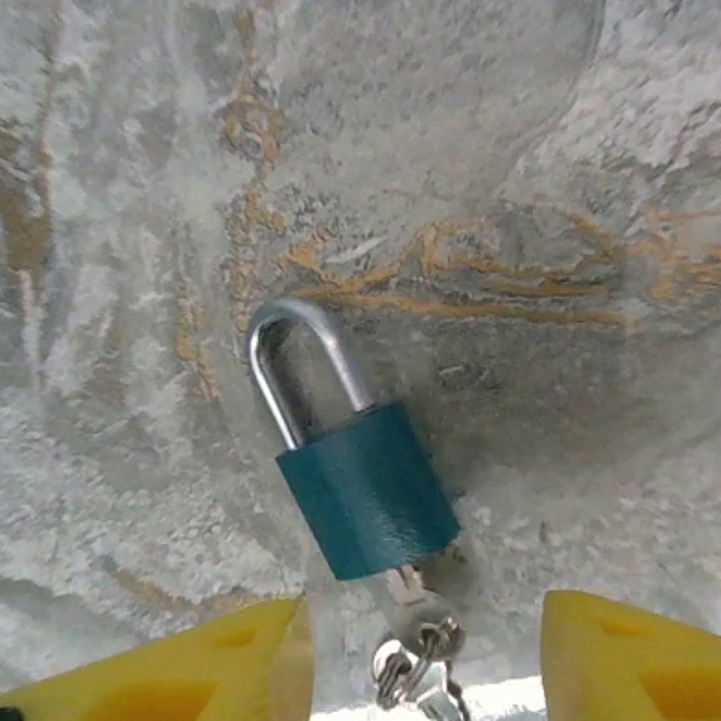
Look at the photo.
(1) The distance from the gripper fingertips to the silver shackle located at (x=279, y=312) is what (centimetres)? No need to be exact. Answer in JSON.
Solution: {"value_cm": 6}
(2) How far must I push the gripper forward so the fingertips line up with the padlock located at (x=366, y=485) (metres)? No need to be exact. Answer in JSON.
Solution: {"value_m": 0.03}
